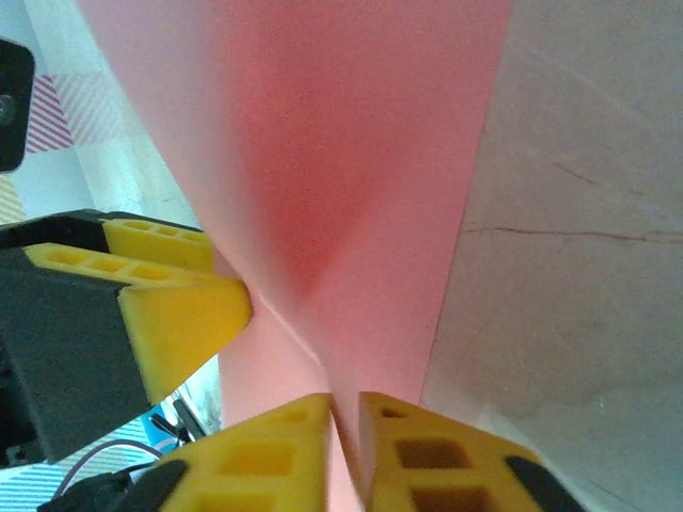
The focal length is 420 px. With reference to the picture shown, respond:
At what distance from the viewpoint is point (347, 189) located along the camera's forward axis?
0.105m

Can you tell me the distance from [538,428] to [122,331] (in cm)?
10.1

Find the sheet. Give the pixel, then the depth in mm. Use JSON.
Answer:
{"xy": [342, 160], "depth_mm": 103}

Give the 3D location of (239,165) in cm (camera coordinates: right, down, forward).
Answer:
(-3.5, -3.3, 14.9)

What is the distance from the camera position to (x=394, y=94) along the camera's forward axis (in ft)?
0.274

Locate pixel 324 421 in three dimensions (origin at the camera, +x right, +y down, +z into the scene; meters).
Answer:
(-0.002, 0.030, 0.077)

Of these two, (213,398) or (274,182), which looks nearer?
(274,182)

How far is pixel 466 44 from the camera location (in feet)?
0.224

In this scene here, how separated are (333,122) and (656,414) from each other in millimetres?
84

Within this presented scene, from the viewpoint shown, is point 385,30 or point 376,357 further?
point 376,357

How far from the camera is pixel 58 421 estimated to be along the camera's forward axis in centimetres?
11.4

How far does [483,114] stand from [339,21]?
0.040 meters

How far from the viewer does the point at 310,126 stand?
0.359 feet

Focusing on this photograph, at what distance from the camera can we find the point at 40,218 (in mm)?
154

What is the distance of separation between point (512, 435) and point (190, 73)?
0.158 m

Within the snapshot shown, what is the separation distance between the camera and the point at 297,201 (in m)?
0.125

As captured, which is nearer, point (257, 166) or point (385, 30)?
point (385, 30)

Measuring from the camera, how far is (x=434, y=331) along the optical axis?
3.83 inches
